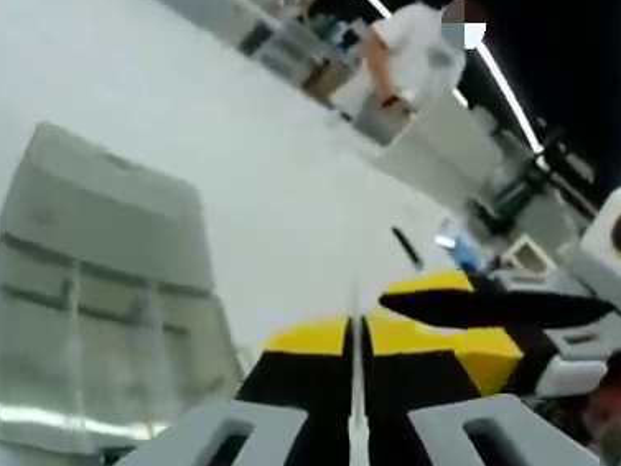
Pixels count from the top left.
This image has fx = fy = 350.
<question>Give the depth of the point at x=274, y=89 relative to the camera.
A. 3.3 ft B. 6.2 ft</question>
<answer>A.</answer>
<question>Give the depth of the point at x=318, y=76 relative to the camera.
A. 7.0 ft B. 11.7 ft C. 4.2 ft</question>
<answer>B.</answer>
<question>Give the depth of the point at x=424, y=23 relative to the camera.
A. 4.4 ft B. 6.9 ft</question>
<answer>A.</answer>
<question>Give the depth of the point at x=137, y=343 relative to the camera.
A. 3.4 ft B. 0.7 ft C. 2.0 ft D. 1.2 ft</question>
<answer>B.</answer>
